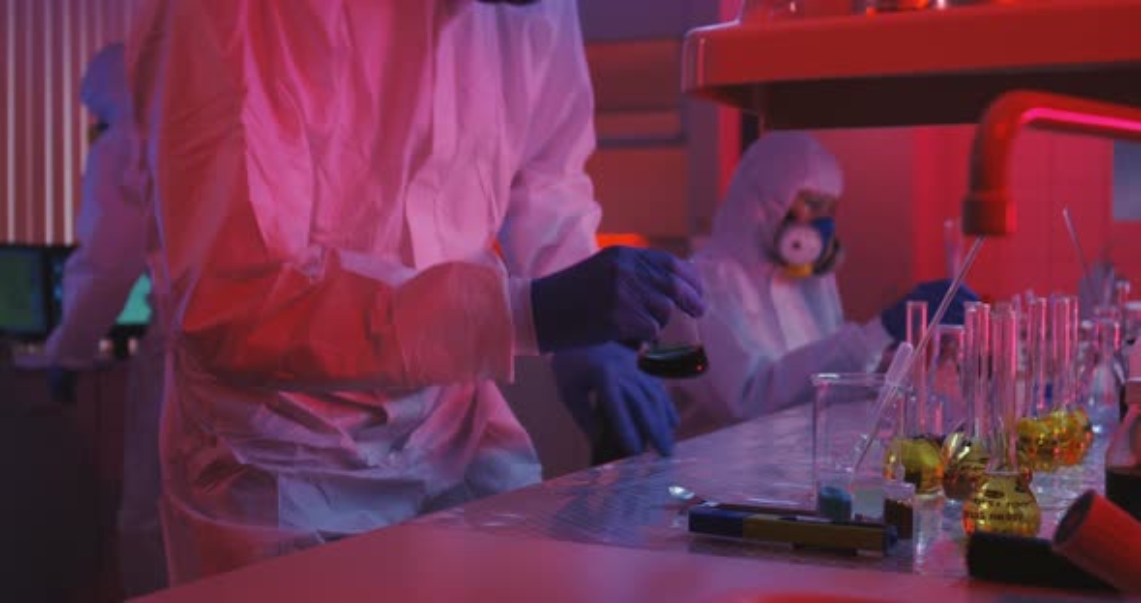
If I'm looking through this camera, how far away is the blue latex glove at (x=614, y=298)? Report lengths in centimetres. I'd say 192.3 centimetres.
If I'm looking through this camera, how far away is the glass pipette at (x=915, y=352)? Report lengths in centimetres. I'd say 193.9 centimetres.
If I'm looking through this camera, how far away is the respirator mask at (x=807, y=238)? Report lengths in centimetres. I'd say 404.7 centimetres.
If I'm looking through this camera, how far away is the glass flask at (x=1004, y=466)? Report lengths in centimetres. I'd say 186.3 centimetres.
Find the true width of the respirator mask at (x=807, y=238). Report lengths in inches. Maybe 6.3 inches.
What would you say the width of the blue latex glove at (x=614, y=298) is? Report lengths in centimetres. 8.2 centimetres, roughly.
